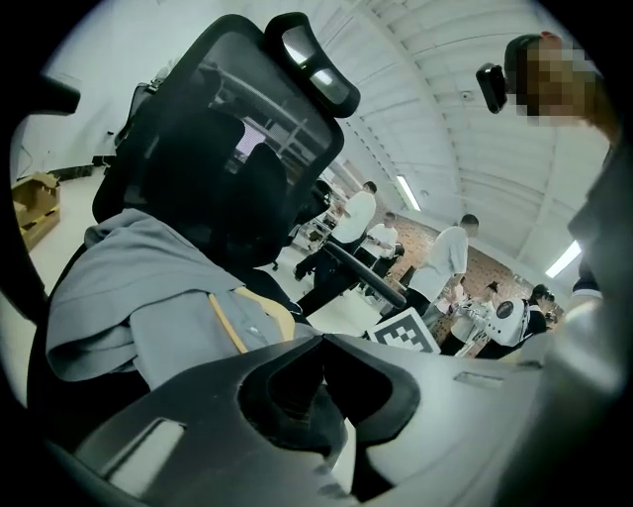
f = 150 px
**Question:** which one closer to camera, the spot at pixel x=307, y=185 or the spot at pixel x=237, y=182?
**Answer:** the spot at pixel x=237, y=182

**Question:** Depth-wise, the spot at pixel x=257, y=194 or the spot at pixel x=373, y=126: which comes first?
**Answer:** the spot at pixel x=257, y=194

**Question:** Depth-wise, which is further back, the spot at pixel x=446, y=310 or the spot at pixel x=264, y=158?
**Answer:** the spot at pixel x=446, y=310

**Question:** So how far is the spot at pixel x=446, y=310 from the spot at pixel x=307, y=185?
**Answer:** 2792 millimeters

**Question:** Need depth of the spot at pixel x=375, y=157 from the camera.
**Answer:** 2941 millimeters

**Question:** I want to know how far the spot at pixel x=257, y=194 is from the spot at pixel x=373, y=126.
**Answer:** 3073 millimeters

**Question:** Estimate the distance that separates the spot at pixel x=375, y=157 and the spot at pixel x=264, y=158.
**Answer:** 3617 millimeters

